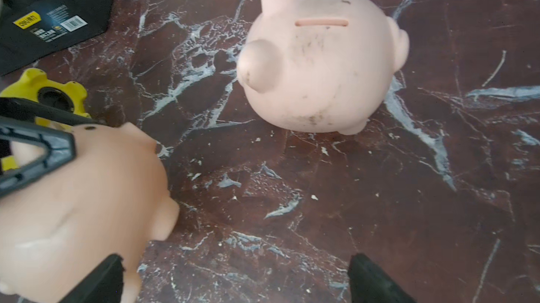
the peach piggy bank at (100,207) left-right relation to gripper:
Left.
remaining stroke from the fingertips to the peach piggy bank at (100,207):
5 cm.
